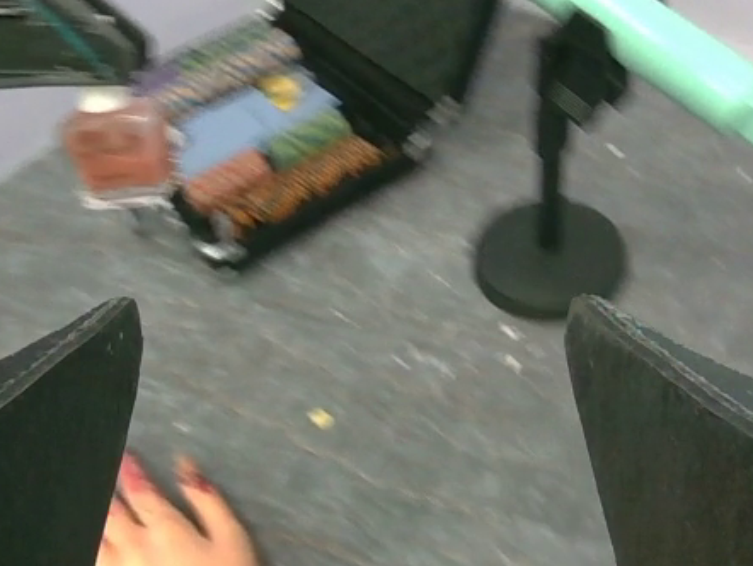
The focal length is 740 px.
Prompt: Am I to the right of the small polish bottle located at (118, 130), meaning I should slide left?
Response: Yes

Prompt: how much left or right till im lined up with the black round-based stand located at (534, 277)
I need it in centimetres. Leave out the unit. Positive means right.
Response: 12

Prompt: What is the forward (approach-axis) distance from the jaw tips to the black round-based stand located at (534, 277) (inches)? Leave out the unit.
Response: 8

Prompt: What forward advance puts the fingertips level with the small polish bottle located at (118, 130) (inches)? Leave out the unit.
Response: 4

